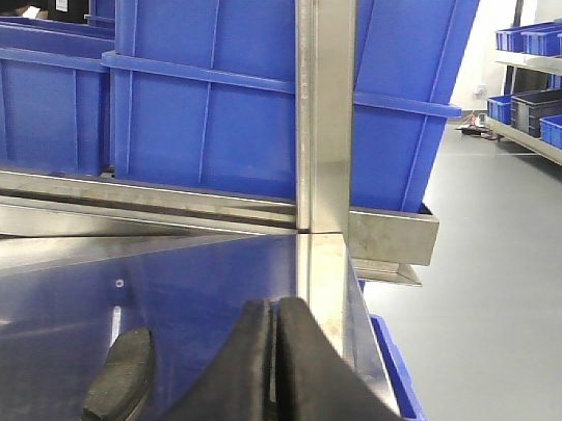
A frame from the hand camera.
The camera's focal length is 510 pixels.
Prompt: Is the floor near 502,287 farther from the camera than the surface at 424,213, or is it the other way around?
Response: The floor near 502,287 is further away.

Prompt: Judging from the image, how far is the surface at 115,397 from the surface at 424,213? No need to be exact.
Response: ~0.54 meters

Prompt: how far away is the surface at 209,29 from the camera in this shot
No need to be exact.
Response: 0.65 meters from the camera.

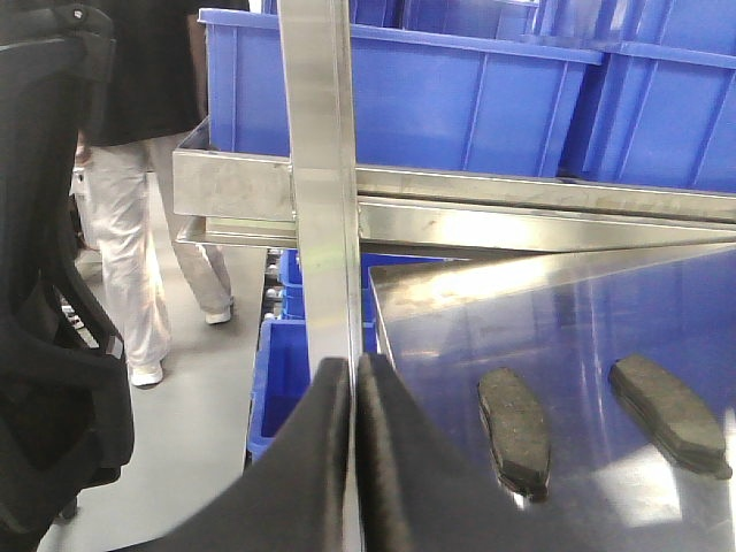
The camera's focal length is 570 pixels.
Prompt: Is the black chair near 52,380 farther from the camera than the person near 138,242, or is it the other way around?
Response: The person is further away.

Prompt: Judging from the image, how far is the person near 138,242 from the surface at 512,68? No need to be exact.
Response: ~1.18 meters

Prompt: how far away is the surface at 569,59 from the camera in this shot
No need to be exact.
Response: 0.65 meters from the camera.

